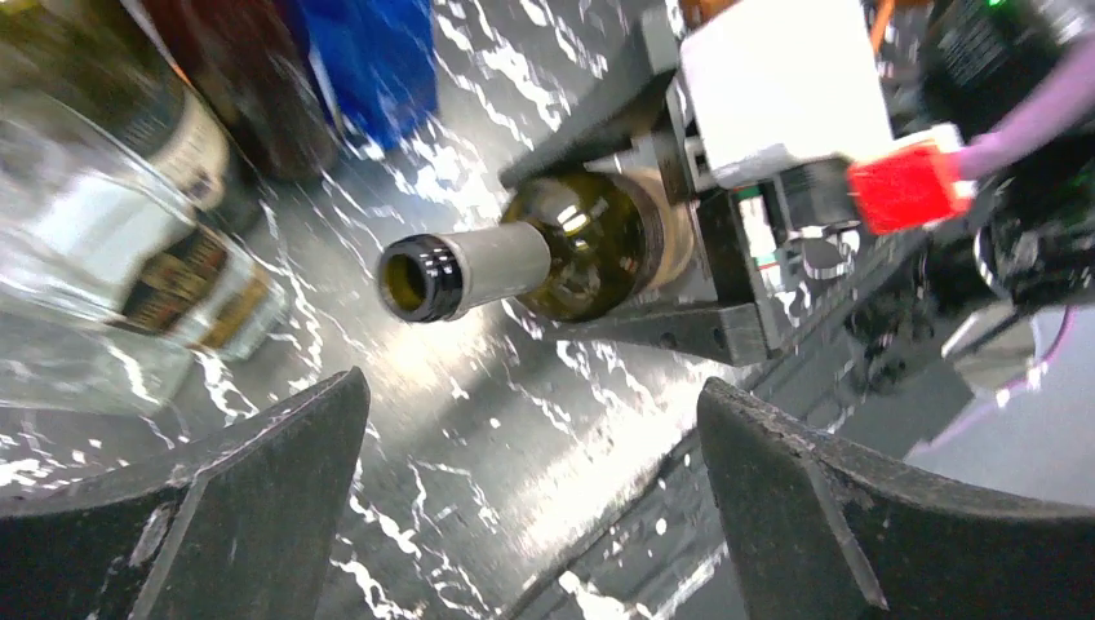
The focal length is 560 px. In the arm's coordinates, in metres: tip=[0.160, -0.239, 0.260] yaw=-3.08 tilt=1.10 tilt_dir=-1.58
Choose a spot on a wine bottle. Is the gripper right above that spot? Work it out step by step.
Wine bottle: at (78, 51)
Where the gripper would land: (479, 416)
Error right in the picture ≈ -0.175 m
Error up in the picture ≈ 0.137 m
Picture right, in the arm's axes = (cos(yaw), sin(yaw)) = (cos(-3.08), sin(-3.08)) = (-0.998, -0.062)
Picture up, in the arm's axes = (-sin(yaw), cos(yaw)) = (0.062, -0.998)
Move = error right · picture right + error up · picture up = -0.175 · (-0.998, -0.062) + 0.137 · (0.062, -0.998) = (0.183, -0.126) m
New position = tip + move = (0.160, -0.239) + (0.183, -0.126) = (0.343, -0.365) m
Distance to move = √(0.183² + (-0.126)²) = 0.222 m
Lined up (within 0.02 m)? 0.222 ≥ 0.02, so no
